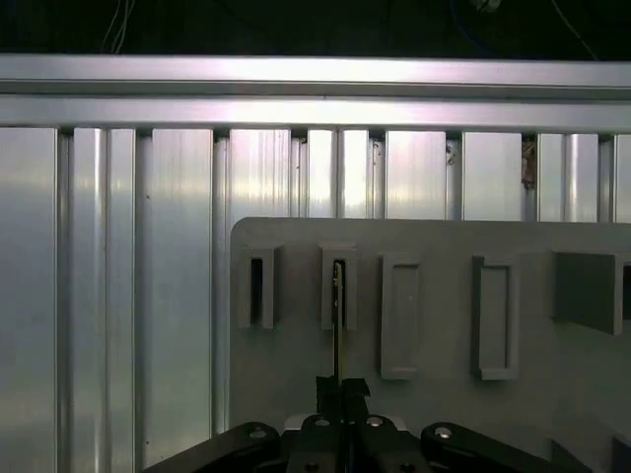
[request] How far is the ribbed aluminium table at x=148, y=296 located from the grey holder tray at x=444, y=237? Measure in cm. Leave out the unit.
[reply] 15.2
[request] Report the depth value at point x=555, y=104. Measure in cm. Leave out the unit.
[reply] 20.1
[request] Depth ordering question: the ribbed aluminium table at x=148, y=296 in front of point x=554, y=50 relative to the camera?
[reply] yes
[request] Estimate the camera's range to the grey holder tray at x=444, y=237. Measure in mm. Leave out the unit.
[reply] 192
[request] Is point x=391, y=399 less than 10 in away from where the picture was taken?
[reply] yes
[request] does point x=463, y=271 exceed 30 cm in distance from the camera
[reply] no
